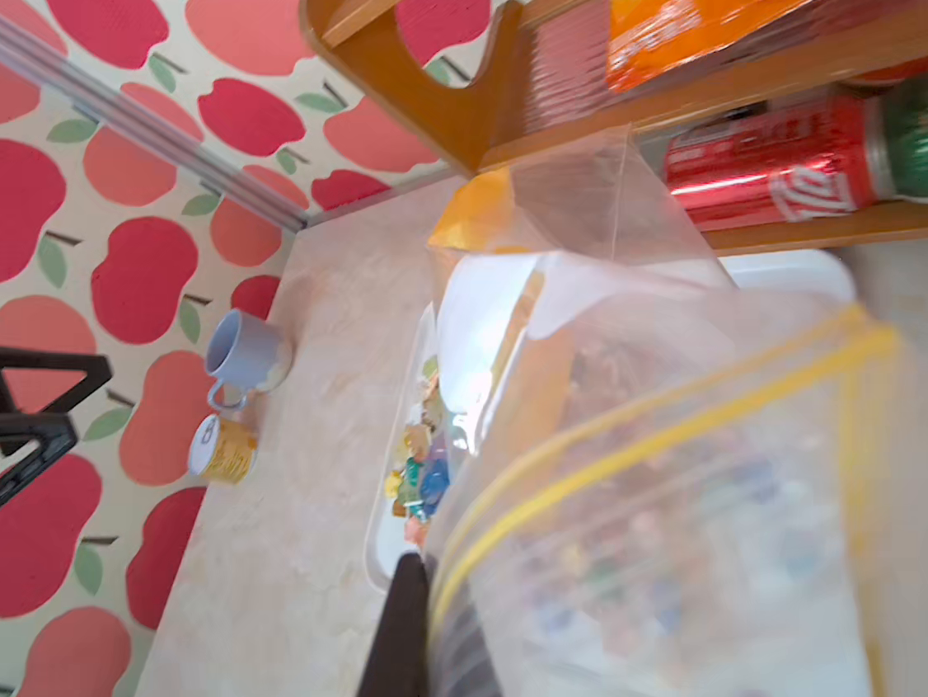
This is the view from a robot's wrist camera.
Relative to the jaws, the side-to-side position of the yellow zip strip @ (848, 319) is 0.250 m right.
For the fingertips to be even with the yellow zip strip @ (848, 319), the arm must advance 0.220 m.
